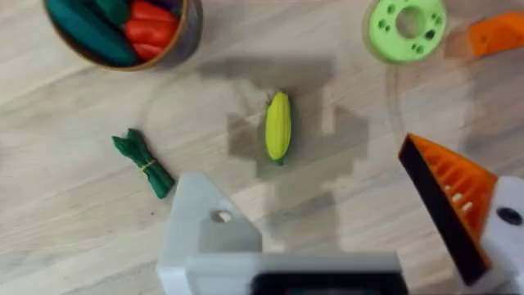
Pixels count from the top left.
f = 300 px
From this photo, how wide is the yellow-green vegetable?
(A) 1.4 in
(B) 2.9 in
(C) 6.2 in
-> (A)
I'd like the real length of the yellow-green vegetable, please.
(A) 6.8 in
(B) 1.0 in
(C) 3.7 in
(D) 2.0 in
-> (C)
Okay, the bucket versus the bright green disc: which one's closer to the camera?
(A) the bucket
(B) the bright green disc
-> (A)
